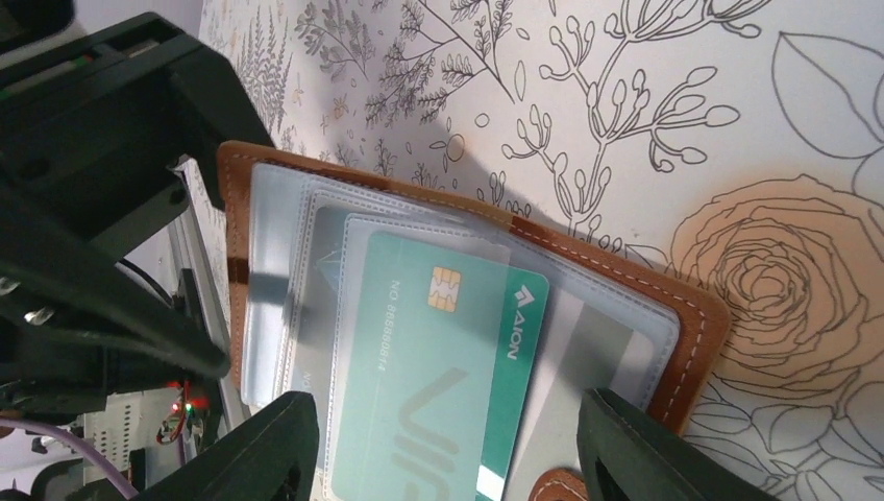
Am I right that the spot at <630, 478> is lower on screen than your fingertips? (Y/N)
Y
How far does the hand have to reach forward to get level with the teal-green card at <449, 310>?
~2.7 cm
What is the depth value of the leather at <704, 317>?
~8.5 cm
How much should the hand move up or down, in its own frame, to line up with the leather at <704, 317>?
2.4 cm up
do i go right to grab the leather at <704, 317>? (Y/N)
Y
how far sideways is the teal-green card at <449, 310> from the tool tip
0.1 cm to the left
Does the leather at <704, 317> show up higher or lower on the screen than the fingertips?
higher
